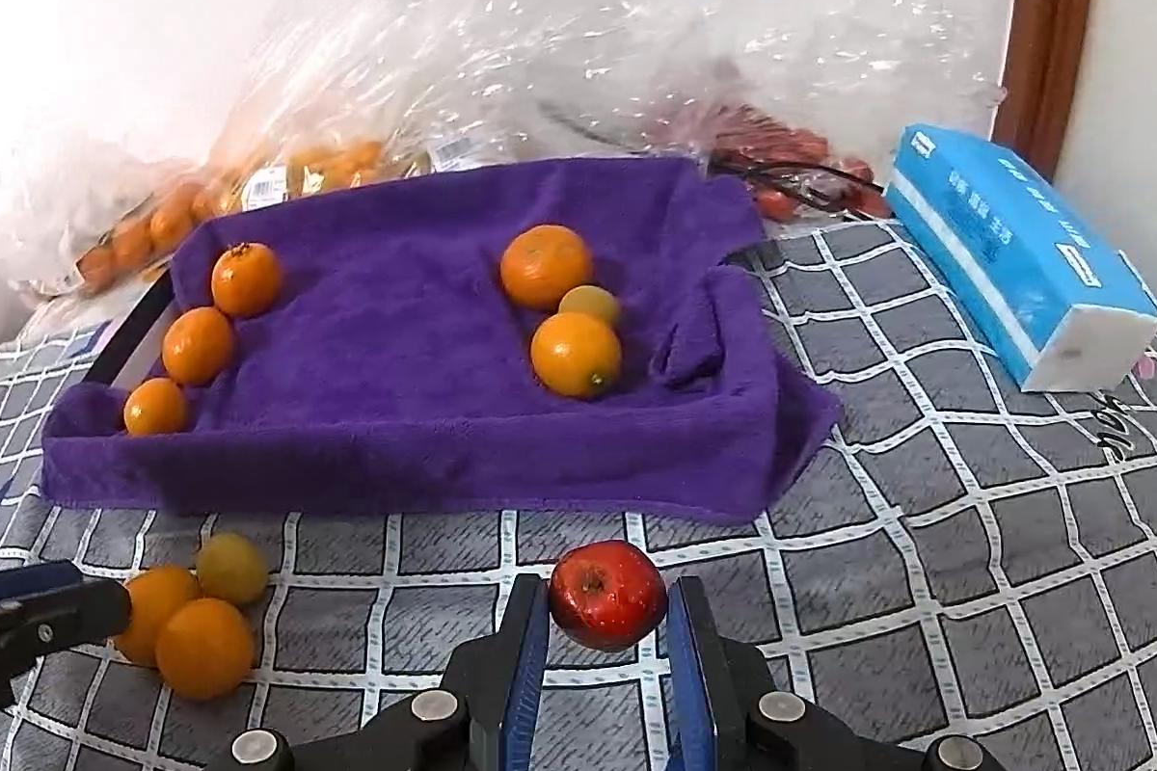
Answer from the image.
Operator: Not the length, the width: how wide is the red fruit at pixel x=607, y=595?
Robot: Maybe 0.022 m.
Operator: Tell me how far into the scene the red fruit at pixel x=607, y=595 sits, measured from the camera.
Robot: It's 0.109 m away.
